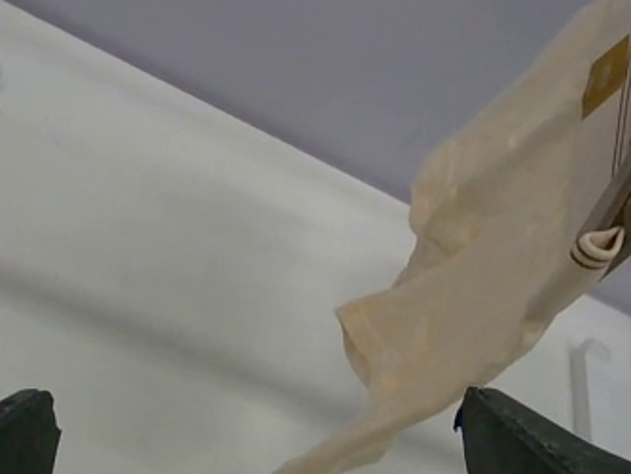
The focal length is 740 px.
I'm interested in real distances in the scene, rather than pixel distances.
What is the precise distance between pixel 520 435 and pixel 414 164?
25.97 inches

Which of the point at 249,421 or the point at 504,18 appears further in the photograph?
the point at 504,18

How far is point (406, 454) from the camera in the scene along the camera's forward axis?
58.9cm

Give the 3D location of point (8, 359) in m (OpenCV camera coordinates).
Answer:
(-0.207, 0.082, 0.486)

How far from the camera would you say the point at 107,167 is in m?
0.630

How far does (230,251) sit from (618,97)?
38.0 centimetres

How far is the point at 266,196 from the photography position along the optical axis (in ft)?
2.290

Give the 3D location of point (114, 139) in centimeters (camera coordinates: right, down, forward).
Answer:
(-17.6, -8.4, 65.3)

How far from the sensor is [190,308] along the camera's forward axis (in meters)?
0.581

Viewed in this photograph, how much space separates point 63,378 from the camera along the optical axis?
496 millimetres

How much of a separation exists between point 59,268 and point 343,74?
318 mm

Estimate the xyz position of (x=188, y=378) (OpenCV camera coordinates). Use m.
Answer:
(-0.095, 0.105, 0.541)

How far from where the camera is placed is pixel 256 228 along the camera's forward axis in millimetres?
666

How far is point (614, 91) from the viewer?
32.7cm

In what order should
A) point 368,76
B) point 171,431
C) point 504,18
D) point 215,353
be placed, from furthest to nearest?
1. point 368,76
2. point 504,18
3. point 215,353
4. point 171,431

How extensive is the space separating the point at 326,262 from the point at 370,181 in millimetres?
140

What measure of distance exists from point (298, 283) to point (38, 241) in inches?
8.62

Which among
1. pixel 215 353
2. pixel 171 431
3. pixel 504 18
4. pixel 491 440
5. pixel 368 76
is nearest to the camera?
pixel 491 440

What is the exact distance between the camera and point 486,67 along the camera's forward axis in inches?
26.72

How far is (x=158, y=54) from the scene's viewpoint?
71.8 cm

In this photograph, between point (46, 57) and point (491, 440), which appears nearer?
point (491, 440)

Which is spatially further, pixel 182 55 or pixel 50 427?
pixel 182 55

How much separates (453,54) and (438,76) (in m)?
0.025
